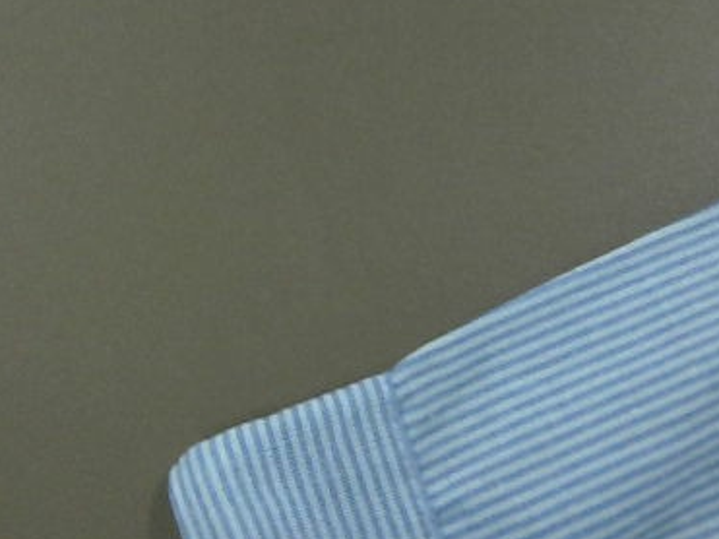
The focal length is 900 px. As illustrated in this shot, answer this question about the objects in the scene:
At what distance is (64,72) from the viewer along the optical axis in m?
0.185

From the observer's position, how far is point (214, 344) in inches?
6.75

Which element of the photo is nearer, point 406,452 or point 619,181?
point 406,452

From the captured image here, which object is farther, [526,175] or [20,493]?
[526,175]

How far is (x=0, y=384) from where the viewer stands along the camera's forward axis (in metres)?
0.167

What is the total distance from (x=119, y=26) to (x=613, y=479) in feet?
0.438

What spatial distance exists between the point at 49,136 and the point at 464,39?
0.294 feet

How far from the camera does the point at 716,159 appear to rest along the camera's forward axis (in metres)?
0.189

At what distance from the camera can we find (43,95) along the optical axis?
0.602ft

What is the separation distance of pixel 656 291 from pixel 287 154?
0.076 meters

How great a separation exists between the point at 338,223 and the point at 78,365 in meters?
0.057

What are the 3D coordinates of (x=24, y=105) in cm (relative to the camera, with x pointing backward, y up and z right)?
(-18.3, 3.4, -7.0)

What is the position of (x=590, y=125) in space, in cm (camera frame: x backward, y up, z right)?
(-18.9, 3.0, 4.7)

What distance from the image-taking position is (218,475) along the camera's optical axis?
0.158 metres

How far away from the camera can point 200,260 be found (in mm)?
176

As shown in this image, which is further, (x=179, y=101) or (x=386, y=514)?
(x=179, y=101)

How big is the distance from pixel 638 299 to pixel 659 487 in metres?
0.034

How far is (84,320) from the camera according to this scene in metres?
0.171

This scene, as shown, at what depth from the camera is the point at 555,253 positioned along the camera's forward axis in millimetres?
181

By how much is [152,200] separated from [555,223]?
8.1 cm

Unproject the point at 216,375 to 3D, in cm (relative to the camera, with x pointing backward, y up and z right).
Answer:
(-17.0, -2.0, -2.7)
